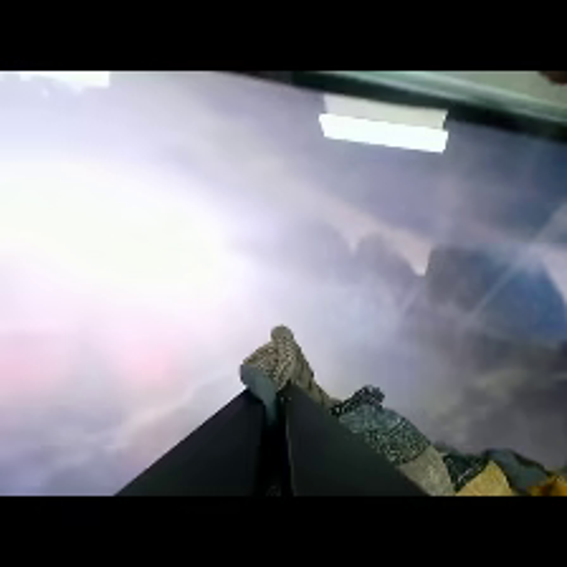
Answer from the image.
In the real scene, the point at x=373, y=335 and the point at x=143, y=277 are separated by 294 millimeters, point to point.
The photo places the point at x=489, y=345 at a depth of 820 millimeters.
The depth of the point at x=82, y=461 is 592 millimeters.
The camera sees the point at x=173, y=391 at a depth of 654 millimeters.
The distance from the camera to the point at x=18, y=472 comes out to 570 millimeters.
From the look of it, the point at x=368, y=337 is 764 millimeters from the camera.
The point at x=143, y=277 sits 704 millimeters from the camera.
